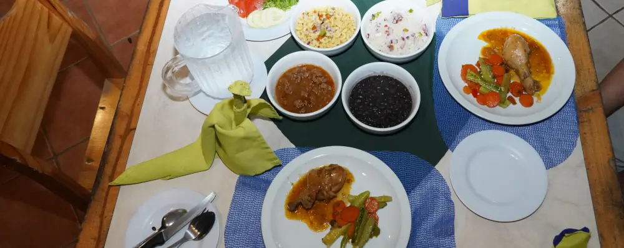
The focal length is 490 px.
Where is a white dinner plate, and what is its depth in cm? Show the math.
Pixel: (470, 53)
Endpoints: (442, 44), (572, 89)
Span in pixels = √((572 - 442)² + (89 - 44)²) = 138 px
Real span ≈ 27.6 cm
Distance = focal length · real span / span in pixels = 490 · 27.6 / 138 = 98.0 cm
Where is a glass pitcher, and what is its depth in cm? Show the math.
Pixel: (208, 52)
Endpoints: (193, 94), (224, 5)
Span in pixels = √((224 - 193)² + (94 - 5)²) = 94 px
Real span ≈ 18.1 cm
Distance = focal length · real span / span in pixels = 490 · 18.1 / 94 = 94.4 cm
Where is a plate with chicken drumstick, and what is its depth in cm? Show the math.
Pixel: (507, 68)
Endpoints: (440, 48), (573, 88)
Span in pixels = √((573 - 440)² + (88 - 48)²) = 139 px
Real span ≈ 27.4 cm
Distance = focal length · real span / span in pixels = 490 · 27.4 / 139 = 96.6 cm
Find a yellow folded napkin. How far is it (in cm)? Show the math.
Pixel: (216, 140)
Endpoints: (112, 184), (279, 115)
Span in pixels = √((279 - 112)² + (184 - 115)²) = 181 px
Real span ≈ 32.9 cm
Distance = focal length · real span / span in pixels = 490 · 32.9 / 181 = 89.1 cm
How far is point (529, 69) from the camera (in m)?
0.957
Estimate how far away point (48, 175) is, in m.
0.877
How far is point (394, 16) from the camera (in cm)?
106.0
